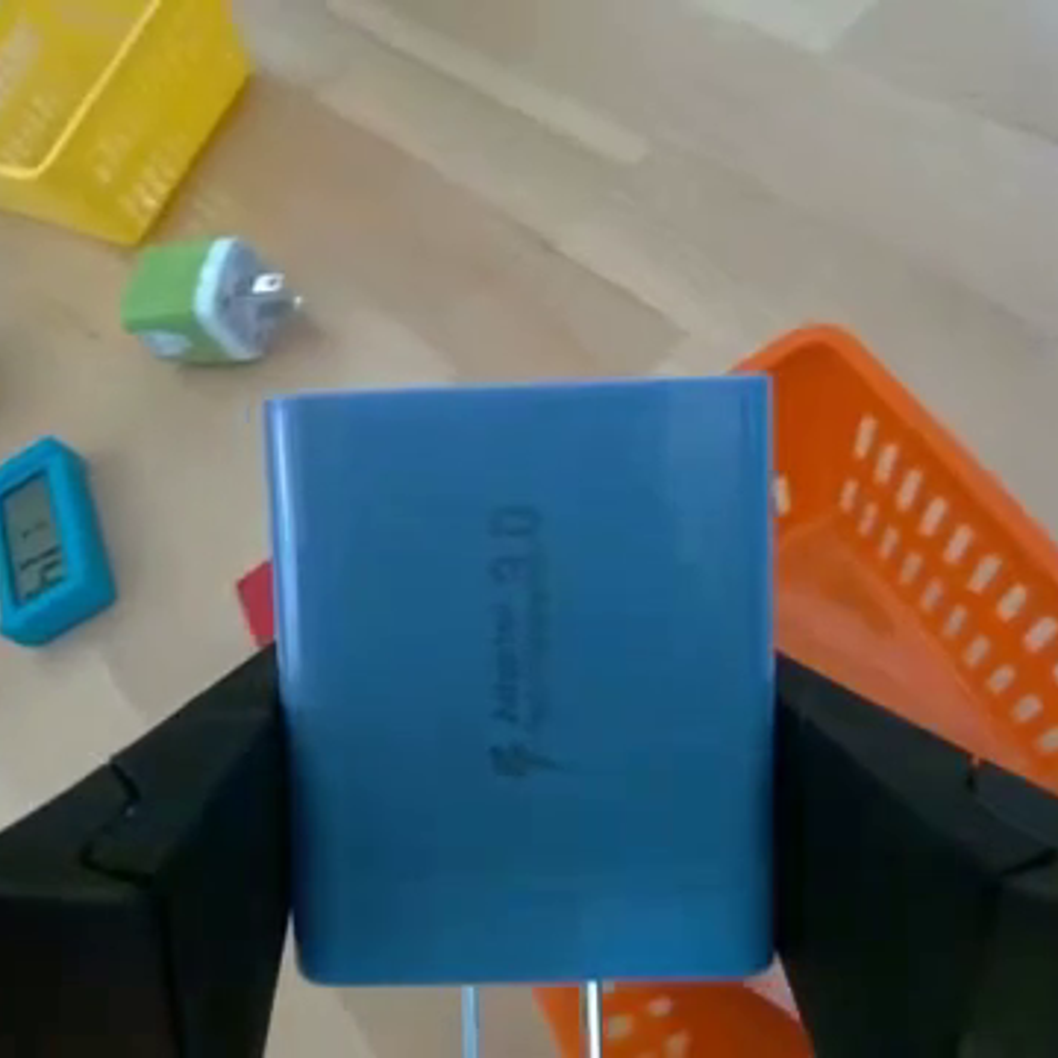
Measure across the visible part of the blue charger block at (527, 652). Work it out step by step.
True span ≈ 5.1 cm
Edges: (516, 386), (541, 982)
Span in pixels = √((541 − 516)² + (982 − 386)²) = 597 px
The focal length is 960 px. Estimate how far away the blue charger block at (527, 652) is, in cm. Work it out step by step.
Distance = focal length × true span / span in pixels = 960 × 5.1 / 597 = 8.2 cm
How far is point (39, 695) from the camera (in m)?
0.297
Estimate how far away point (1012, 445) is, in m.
0.217
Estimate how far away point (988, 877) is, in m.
0.060
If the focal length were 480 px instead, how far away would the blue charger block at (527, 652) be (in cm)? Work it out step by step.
Distance = focal length × true span / span in pixels = 480 × 5.1 / 597 = 4.1 cm
